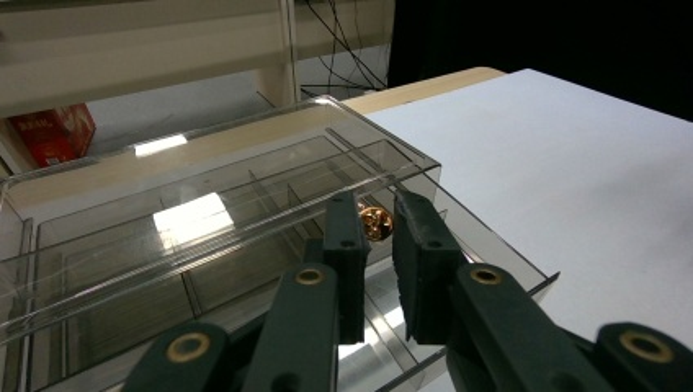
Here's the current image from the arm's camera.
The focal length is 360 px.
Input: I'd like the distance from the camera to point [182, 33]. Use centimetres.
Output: Somewhere near 136.9 centimetres.
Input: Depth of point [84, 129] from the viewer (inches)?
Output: 67.7 inches, roughly.
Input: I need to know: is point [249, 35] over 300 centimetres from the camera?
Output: No.
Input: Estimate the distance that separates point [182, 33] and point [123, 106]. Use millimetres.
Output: I get 919 millimetres.
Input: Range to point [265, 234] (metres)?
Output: Approximately 0.172 metres.
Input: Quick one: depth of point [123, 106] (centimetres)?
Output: It's roughly 201.8 centimetres from the lens.
